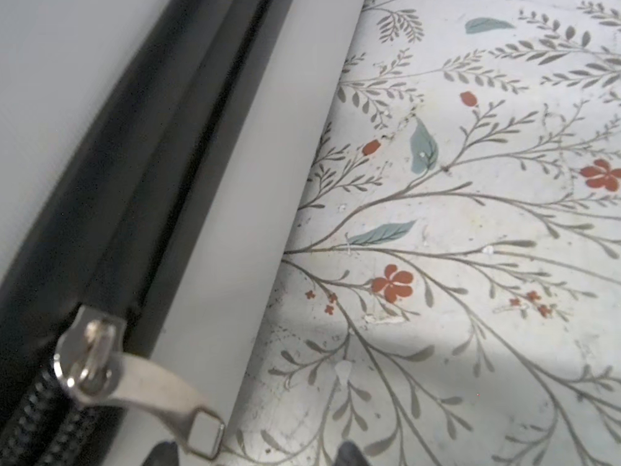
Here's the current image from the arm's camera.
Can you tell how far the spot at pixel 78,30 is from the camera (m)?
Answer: 0.066 m.
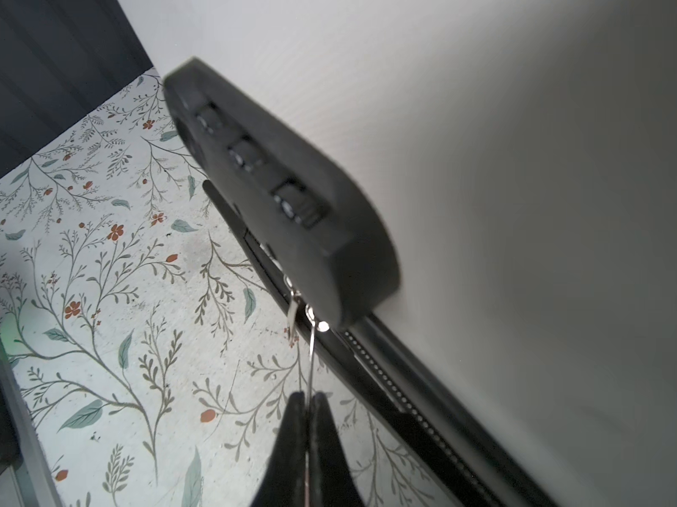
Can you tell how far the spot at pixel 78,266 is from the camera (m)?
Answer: 0.253 m.
